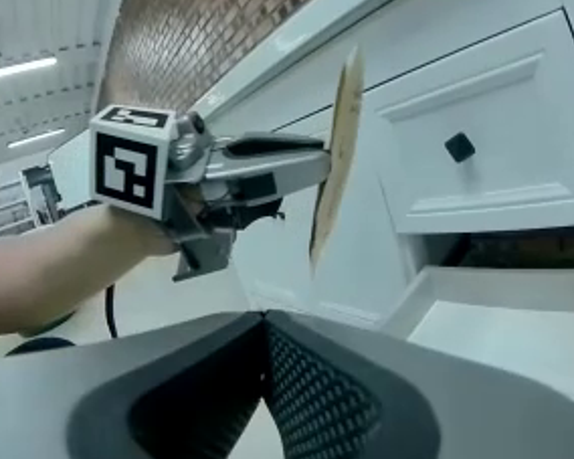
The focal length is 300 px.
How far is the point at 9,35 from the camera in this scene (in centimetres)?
213.5

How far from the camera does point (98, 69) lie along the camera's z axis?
3366 millimetres

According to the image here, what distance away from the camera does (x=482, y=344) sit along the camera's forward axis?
376mm

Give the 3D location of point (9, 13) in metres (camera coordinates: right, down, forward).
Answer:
(-2.805, -2.026, 1.839)

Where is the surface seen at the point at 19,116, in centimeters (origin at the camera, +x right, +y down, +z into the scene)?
(-404.9, -152.5, 340.5)

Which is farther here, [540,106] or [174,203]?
[540,106]

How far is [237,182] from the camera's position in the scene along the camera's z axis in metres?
0.232

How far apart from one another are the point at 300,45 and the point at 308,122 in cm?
14.1

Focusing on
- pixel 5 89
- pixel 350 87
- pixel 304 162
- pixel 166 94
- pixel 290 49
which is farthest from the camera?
pixel 5 89

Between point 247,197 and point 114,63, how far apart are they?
158.38 inches

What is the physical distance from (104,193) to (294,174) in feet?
0.499

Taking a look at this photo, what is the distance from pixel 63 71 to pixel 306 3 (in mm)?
4000

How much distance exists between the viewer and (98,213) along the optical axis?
0.243 metres

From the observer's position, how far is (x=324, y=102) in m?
0.468

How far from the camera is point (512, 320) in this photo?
376mm

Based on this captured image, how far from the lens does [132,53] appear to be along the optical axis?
239.3 cm

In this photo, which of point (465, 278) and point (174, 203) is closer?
point (174, 203)

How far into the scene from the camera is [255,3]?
1.057 m

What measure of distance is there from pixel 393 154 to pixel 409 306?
22.9 cm

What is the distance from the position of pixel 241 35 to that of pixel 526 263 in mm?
1401

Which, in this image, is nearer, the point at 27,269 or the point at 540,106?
the point at 27,269

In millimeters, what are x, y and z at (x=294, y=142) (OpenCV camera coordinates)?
(7, -76, 262)

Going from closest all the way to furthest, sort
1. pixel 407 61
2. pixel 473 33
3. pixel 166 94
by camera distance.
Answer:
pixel 473 33 < pixel 407 61 < pixel 166 94
